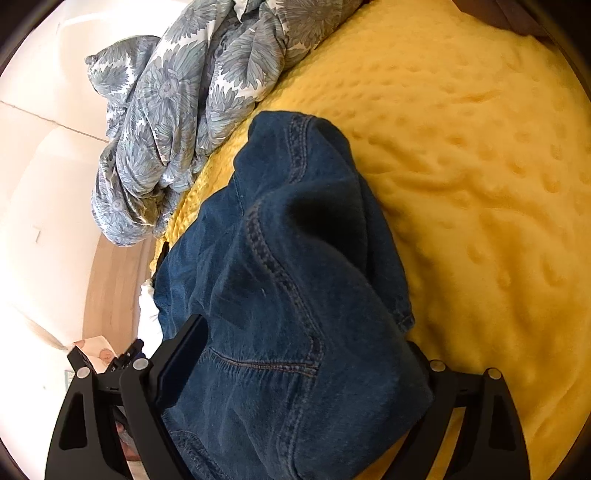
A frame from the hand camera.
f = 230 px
The range from the camera to the spot at pixel (142,252) is 1.149 m.
The spot at pixel (218,86) is at a depth of 0.261 m.
From the spot at pixel (126,217) to the spot at pixel (383,144) it is 0.574 m.
